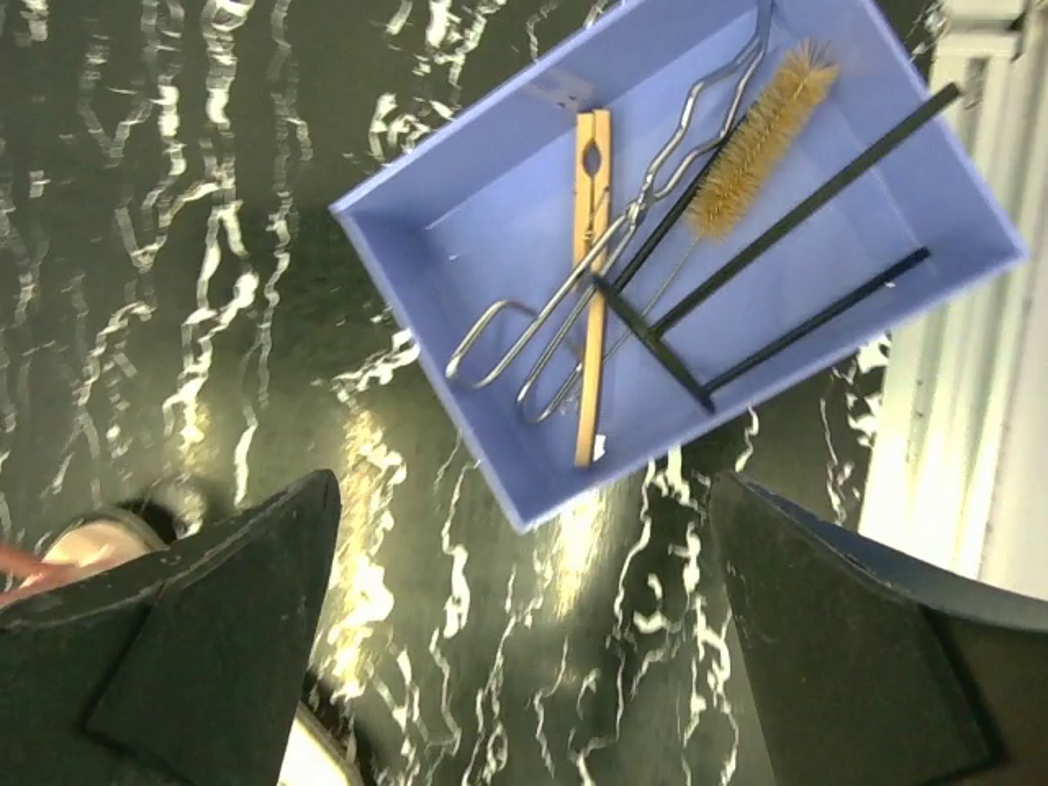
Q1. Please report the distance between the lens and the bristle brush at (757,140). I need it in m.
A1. 0.294 m

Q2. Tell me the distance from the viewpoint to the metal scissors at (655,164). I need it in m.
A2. 0.320 m

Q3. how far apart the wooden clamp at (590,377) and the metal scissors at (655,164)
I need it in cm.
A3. 11.1 cm

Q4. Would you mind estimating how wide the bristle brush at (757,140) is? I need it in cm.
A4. 2.5 cm

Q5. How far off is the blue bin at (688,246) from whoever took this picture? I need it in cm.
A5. 32.3 cm

